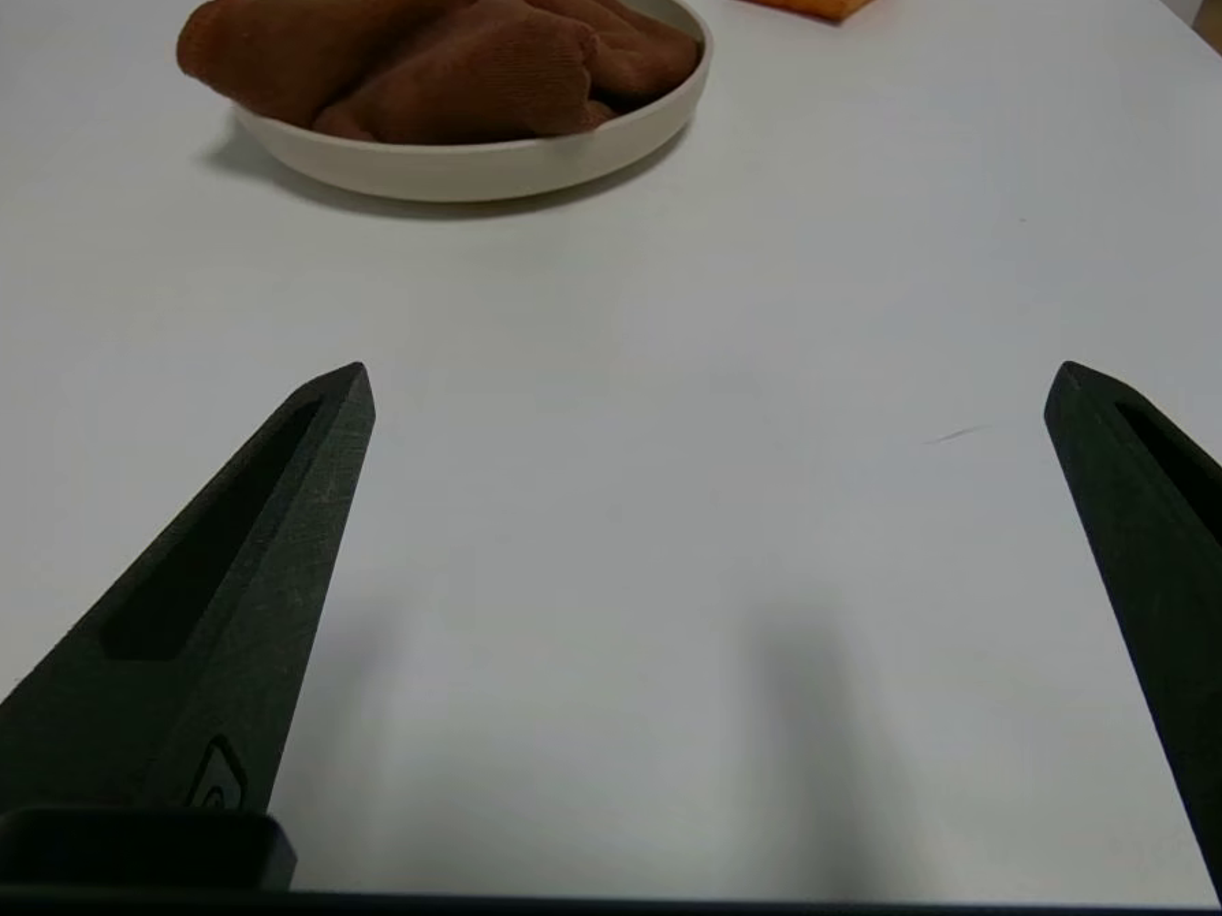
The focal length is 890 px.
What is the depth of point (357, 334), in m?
0.292
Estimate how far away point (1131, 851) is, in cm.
16.9
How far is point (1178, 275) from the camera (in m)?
0.327
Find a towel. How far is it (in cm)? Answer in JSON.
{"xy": [487, 49], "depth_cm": 30.3}
